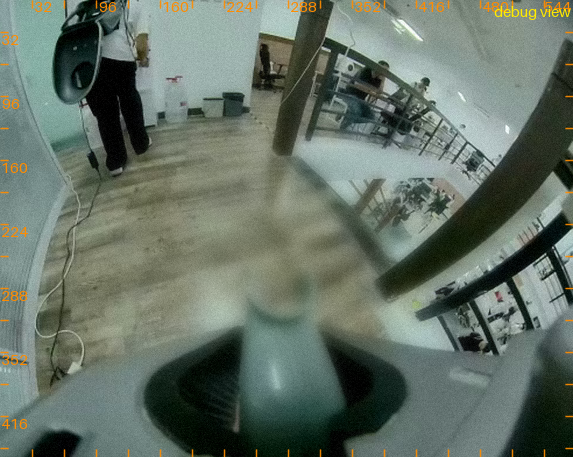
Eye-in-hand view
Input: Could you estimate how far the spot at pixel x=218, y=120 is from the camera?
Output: 2.07 metres
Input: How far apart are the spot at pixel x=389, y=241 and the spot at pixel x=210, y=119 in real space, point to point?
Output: 4.27 metres
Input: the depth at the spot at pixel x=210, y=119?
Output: 2.06 metres
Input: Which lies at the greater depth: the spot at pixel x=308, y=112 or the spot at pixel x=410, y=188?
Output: The spot at pixel x=410, y=188
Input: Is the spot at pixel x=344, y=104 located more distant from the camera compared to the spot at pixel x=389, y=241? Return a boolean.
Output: False
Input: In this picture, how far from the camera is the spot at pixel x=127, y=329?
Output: 0.50 metres
